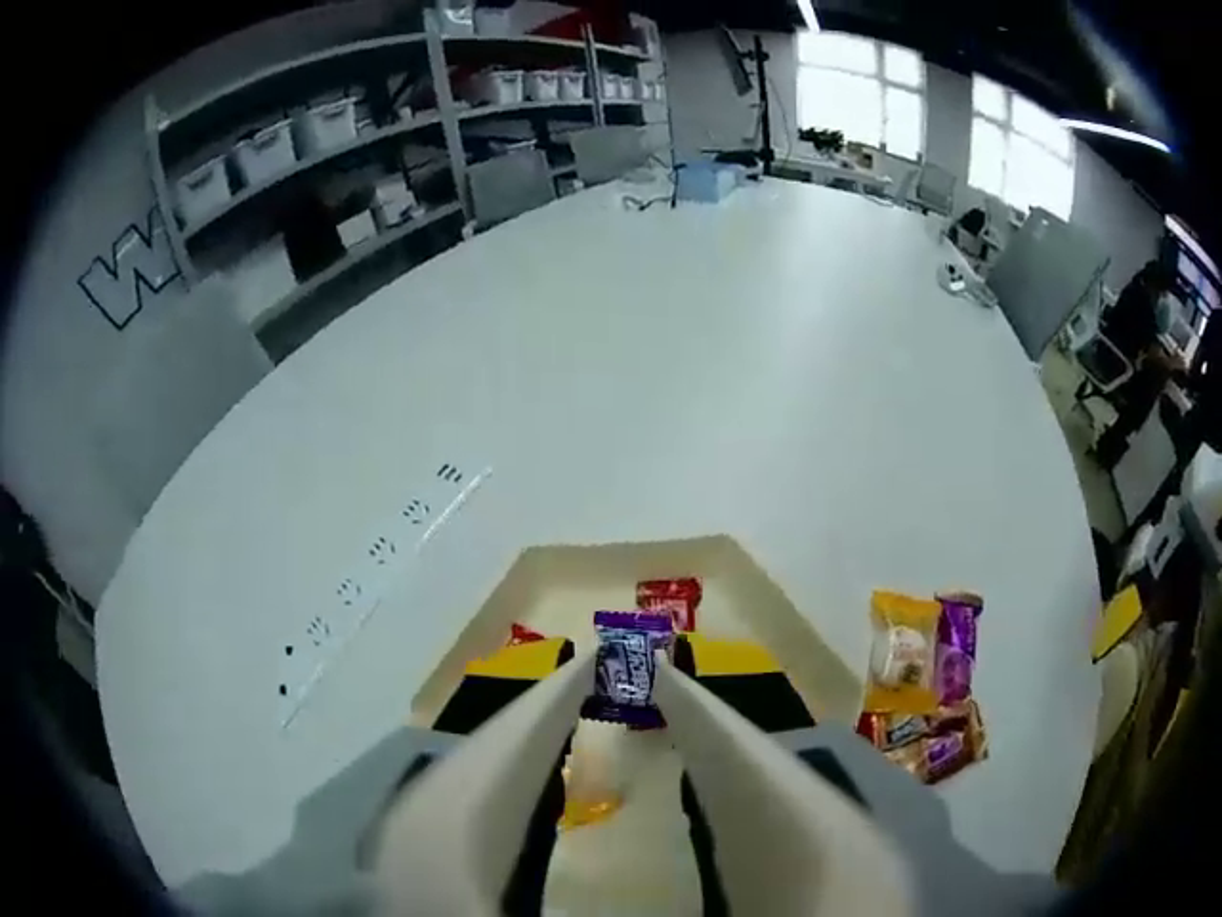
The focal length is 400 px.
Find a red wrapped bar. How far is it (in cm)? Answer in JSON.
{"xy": [669, 600], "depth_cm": 20.2}
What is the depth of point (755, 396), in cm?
32.8
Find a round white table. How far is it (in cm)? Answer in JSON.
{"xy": [650, 363], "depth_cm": 37.3}
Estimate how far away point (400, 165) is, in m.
1.57
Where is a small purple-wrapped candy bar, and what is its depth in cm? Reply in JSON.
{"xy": [629, 665], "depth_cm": 11.6}
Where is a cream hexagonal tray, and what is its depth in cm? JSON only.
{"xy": [764, 595], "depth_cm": 18.8}
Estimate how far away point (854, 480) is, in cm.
25.8
